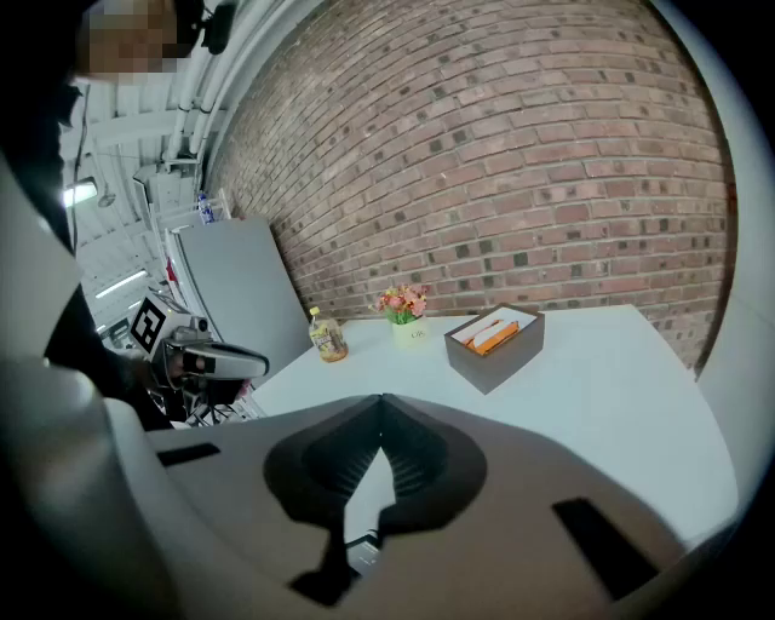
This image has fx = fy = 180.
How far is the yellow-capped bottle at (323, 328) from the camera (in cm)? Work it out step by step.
Real size ≈ 20.5 cm
Endpoints: (313, 307), (339, 359)
Apparent size = sqrt((339 - 313)^2 + (359 - 307)^2) = 58 px
Distance = focal length * real size / apparent size = 180 * 20.5 / 58 = 63.6 cm
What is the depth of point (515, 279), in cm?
52.5
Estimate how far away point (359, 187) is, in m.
0.649
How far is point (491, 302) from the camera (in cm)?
59.8
